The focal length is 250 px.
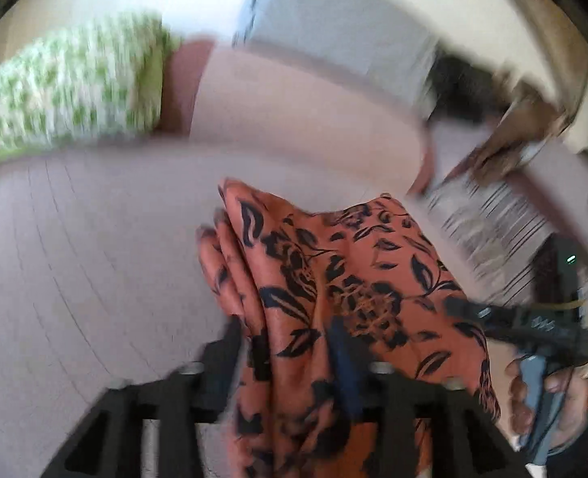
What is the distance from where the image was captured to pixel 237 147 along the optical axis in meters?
0.442

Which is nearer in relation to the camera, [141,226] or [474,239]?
[141,226]

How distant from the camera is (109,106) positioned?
0.257 metres

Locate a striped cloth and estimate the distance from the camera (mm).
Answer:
(495, 230), 540 mm

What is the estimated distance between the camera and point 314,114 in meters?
0.503

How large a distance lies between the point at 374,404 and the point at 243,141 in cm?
51.1

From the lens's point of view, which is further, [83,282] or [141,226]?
[141,226]

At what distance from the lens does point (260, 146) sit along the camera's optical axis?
502 millimetres

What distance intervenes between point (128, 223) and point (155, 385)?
0.739 ft

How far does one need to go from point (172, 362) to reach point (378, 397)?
6.37 inches

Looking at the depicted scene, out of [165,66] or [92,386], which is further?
[165,66]

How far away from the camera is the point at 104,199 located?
0.234 metres

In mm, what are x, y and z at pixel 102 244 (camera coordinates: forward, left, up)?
(198, 193, -2)

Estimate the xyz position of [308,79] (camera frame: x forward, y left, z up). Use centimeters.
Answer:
(47.3, -3.5, 35.6)

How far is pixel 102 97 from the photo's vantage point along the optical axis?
242 millimetres

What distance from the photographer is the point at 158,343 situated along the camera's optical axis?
16.5cm

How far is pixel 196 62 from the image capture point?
38.2 centimetres

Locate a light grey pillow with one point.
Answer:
(325,31)

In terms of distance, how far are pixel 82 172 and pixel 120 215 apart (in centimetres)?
12.0
